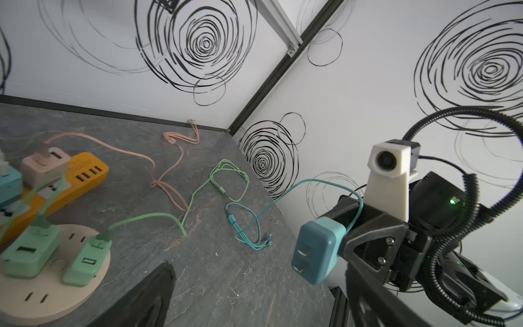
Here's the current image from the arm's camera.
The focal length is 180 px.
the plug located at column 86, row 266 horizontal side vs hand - left
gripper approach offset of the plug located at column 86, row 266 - 7.9 cm
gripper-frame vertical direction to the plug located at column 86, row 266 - down
